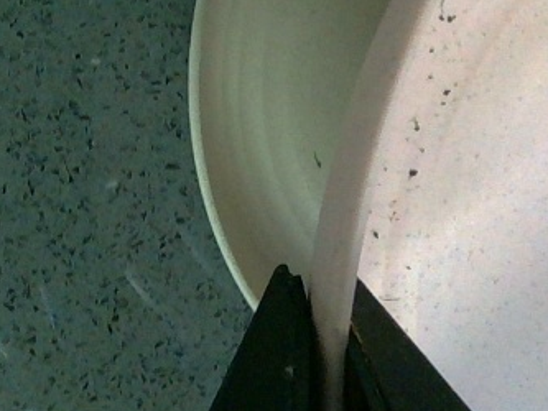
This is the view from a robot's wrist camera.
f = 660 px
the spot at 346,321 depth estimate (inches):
3
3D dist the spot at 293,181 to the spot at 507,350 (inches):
3
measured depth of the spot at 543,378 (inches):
6
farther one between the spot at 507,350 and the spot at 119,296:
spot at 119,296
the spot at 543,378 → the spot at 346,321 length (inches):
3
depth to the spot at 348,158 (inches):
3
